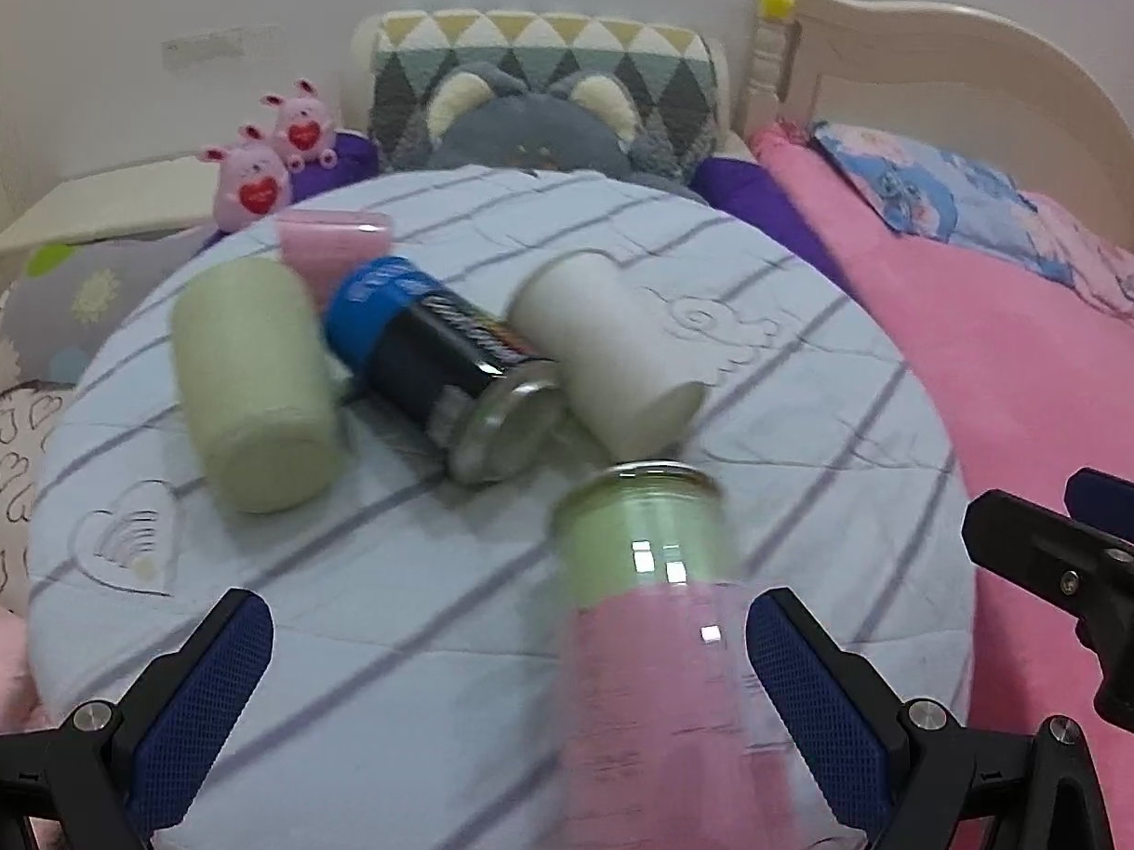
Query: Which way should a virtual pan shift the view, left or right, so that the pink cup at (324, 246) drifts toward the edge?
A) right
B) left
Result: A)
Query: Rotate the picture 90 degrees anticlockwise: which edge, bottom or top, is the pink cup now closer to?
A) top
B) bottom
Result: B)
